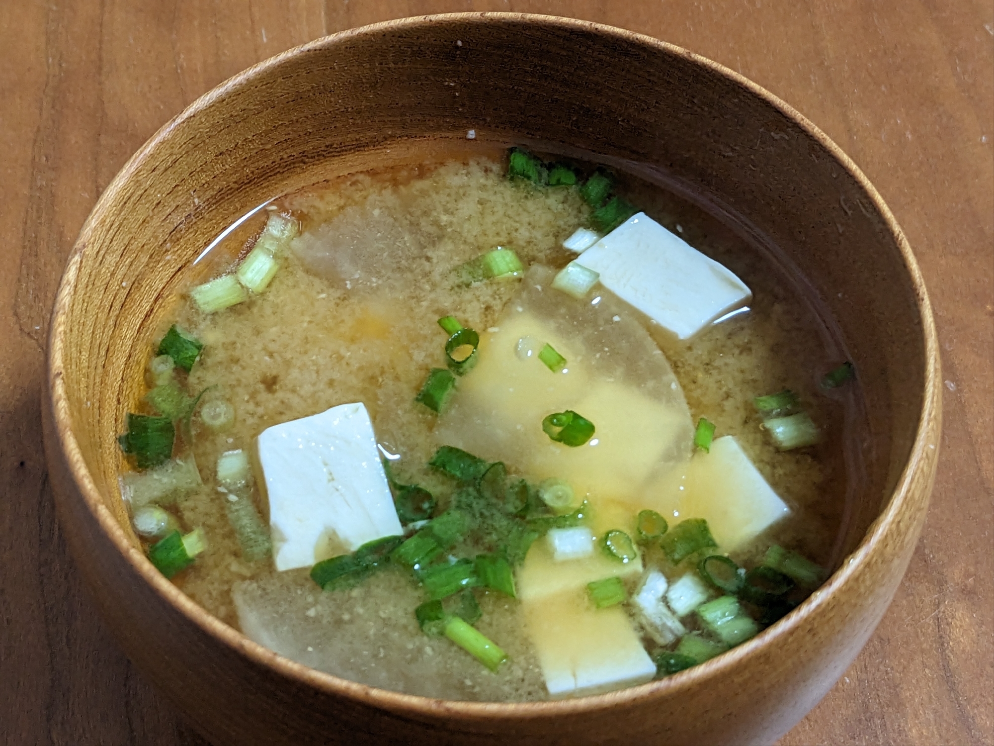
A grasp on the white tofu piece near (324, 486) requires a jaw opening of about 0.7 in.
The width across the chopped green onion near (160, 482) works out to 0.2 in.
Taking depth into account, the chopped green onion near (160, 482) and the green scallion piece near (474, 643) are 2.0 in apart.
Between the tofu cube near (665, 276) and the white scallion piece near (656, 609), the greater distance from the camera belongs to the tofu cube.
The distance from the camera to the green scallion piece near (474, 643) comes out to 6.3 in.
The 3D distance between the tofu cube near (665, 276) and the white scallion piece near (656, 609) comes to 2.2 in.
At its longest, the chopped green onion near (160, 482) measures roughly 0.5 in.
